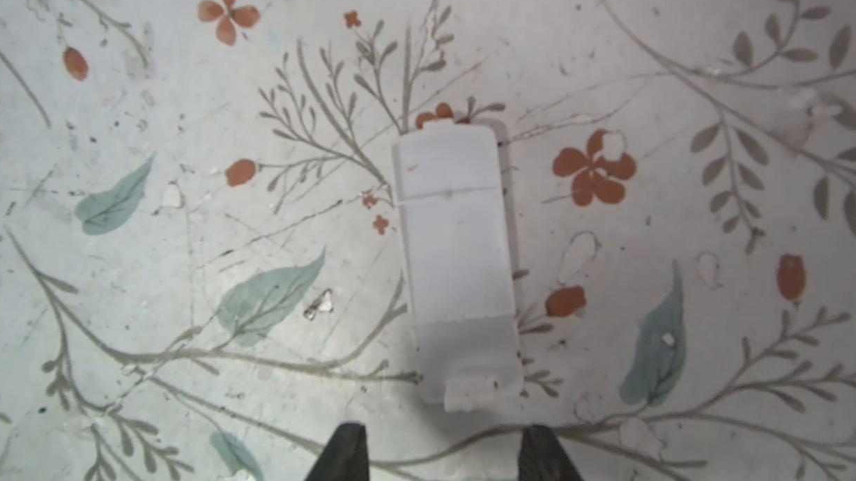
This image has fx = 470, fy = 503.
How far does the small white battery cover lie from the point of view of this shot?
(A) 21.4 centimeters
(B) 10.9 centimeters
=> B
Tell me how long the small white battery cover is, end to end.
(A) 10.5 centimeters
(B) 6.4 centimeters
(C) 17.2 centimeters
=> B
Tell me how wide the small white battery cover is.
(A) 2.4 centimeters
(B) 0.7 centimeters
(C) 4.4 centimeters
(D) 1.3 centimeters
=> A
